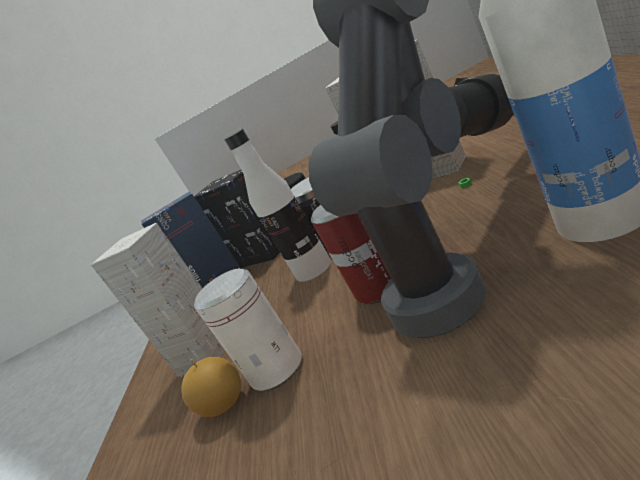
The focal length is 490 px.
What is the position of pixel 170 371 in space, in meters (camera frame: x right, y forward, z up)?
(-0.208, 0.686, -0.183)

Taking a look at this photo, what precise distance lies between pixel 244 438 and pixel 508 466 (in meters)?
0.256

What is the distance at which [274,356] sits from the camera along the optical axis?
51.1 centimetres

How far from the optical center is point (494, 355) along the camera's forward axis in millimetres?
410

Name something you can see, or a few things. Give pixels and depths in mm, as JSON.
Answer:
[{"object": "box", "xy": [159, 296], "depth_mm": 593}, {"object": "bottle", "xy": [279, 212], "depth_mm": 680}]

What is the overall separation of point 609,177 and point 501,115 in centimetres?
19.8

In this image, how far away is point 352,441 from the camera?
0.405m

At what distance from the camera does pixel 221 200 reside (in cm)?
84.1

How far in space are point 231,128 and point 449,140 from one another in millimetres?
1056

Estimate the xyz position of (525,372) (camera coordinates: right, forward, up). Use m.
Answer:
(0.158, 0.379, -0.102)

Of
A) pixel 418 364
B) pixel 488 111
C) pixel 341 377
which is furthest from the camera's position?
pixel 488 111

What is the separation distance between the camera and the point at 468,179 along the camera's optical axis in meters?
0.728

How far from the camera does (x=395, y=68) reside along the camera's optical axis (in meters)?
0.445

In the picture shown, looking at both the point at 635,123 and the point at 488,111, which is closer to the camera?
the point at 488,111

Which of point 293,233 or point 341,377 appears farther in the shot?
point 293,233

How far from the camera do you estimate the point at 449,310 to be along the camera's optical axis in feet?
1.482

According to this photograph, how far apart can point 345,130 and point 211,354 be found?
351mm

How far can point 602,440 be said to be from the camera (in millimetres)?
304
